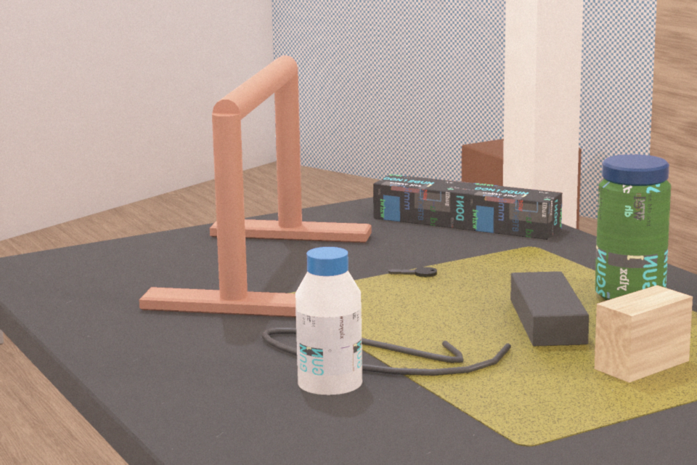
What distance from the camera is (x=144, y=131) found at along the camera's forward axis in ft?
16.618

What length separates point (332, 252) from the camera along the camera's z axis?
1029 mm

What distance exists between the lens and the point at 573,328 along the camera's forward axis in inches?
43.86

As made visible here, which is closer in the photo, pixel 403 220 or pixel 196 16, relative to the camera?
pixel 403 220

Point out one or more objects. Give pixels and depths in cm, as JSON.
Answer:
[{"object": "key", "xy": [416, 272], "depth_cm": 129.3}]

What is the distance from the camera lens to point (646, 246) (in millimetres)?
1185

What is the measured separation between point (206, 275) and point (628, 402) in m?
0.453

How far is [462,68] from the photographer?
498.3cm

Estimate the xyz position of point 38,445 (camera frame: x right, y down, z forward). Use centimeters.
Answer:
(-68.4, 47.1, 311.5)

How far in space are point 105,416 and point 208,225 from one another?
0.471 meters

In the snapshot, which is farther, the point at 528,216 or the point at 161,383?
the point at 528,216

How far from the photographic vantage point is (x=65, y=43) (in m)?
4.718

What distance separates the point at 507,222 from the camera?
141.4cm

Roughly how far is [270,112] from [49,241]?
1.274 m

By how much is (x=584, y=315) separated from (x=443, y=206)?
0.354m

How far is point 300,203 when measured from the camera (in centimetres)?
140.7

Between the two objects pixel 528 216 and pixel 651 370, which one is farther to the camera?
pixel 528 216

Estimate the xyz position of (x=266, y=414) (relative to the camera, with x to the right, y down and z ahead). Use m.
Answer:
(-0.059, 0.129, 1.001)
